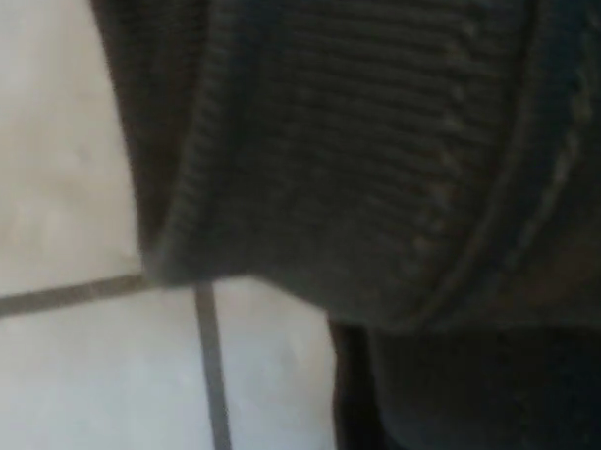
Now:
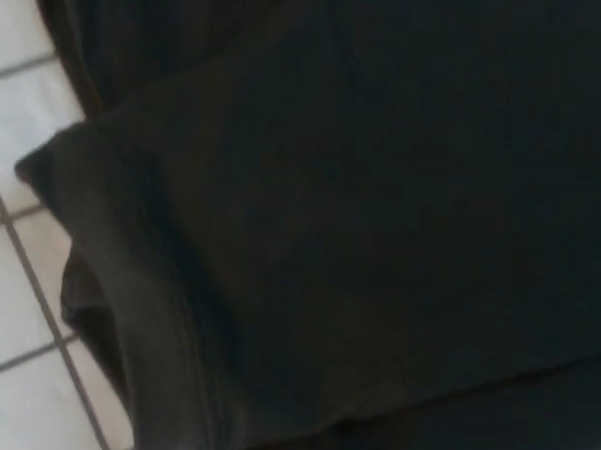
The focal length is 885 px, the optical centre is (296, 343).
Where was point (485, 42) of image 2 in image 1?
out of view
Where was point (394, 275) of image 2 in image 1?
out of view
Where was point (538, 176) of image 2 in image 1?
out of view
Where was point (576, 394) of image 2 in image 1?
out of view
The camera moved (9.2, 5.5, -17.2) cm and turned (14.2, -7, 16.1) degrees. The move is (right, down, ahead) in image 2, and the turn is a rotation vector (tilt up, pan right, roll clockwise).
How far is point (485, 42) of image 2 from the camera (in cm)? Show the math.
Match in image 1: out of view, so can't triangulate
Depth by eye: about 28.7 cm
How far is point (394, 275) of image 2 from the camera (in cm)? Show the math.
Match in image 1: out of view, so can't triangulate
Depth by eye: about 26.3 cm
